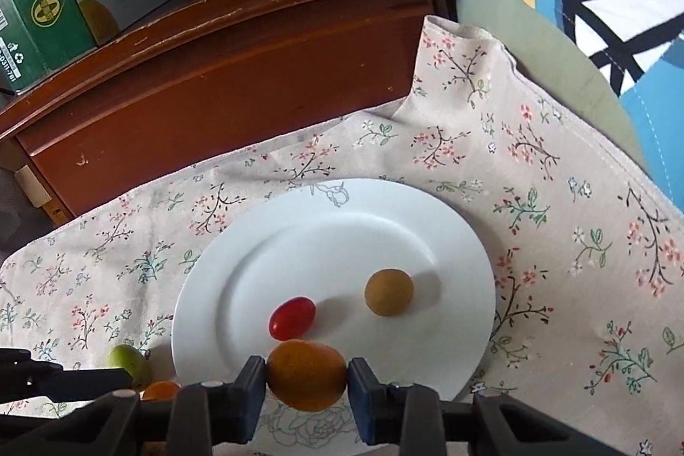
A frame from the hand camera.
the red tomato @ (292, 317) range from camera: 23.3 cm
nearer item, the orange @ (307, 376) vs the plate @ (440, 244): the orange
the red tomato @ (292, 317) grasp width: 3.1 cm
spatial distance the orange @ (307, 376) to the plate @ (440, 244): 15.0 cm
